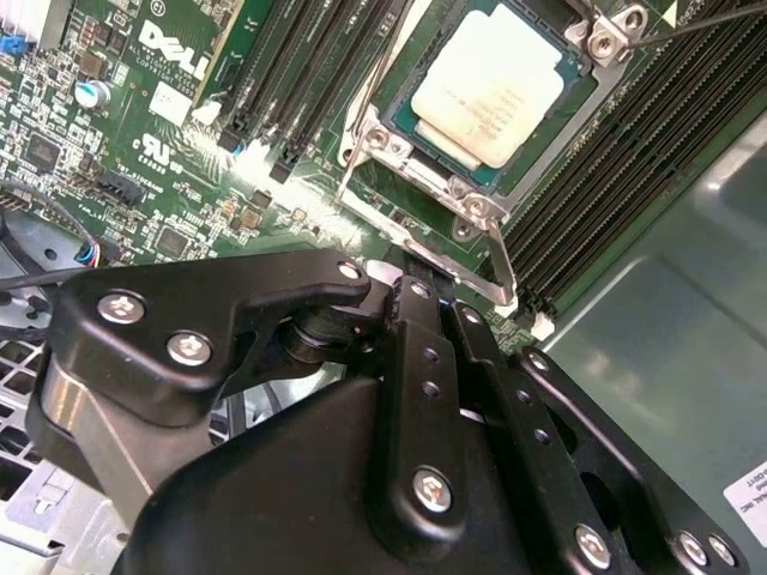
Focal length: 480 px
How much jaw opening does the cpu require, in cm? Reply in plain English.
From the image, the width of the cpu is estimated at 4.3 cm.
